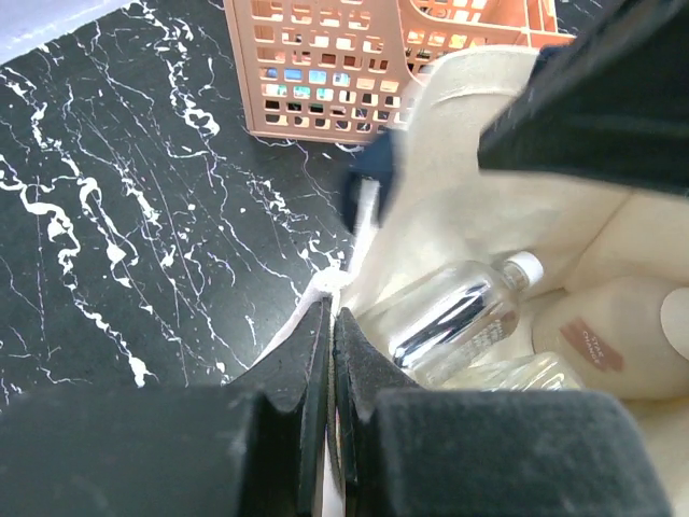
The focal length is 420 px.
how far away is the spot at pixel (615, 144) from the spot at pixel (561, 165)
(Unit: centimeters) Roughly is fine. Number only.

2

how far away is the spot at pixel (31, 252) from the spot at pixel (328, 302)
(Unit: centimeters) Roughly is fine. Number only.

36

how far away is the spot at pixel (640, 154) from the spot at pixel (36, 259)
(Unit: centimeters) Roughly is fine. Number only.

44

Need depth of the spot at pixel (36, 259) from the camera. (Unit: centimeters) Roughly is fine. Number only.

38

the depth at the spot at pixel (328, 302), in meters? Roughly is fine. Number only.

0.14

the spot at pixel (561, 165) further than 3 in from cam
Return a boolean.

true

